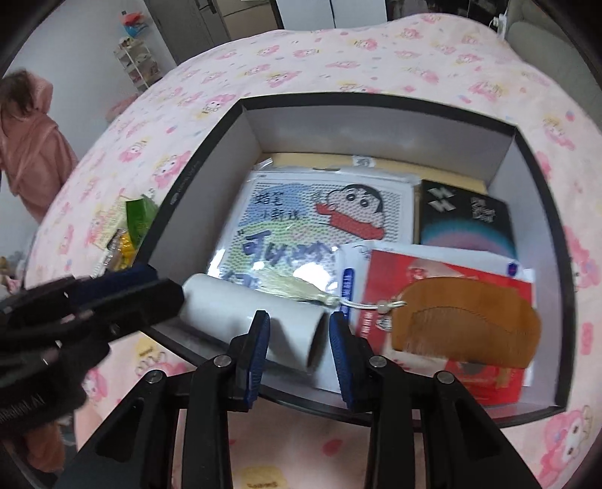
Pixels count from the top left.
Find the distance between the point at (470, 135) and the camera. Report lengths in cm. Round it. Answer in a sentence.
The point at (470, 135) has a depth from the camera of 16 centimeters.
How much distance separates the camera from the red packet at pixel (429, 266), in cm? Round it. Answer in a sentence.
The z-distance from the camera to the red packet at pixel (429, 266) is 13 centimeters.
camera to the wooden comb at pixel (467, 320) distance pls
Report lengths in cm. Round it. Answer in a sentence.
From the viewpoint of this photo, the wooden comb at pixel (467, 320) is 11 centimeters away.
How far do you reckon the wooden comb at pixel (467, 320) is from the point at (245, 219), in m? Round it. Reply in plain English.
Straight-line distance, the wooden comb at pixel (467, 320) to the point at (245, 219): 0.20 meters.
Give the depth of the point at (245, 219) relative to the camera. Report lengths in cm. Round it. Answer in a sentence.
The z-distance from the camera to the point at (245, 219) is 21 centimeters.
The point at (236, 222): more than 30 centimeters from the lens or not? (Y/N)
N.
